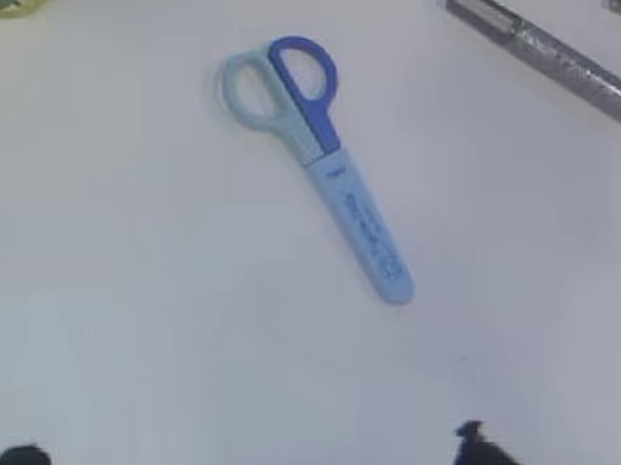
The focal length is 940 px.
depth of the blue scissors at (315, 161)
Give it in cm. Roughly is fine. Approximately 39 centimetres.
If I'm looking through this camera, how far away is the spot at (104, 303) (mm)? Approximately 350 millimetres.
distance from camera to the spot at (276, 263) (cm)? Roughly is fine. Approximately 38 centimetres.
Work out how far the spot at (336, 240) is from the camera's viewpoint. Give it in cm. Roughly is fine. Approximately 39 centimetres.
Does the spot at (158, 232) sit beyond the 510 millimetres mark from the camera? Nope.
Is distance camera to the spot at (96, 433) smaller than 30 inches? Yep.
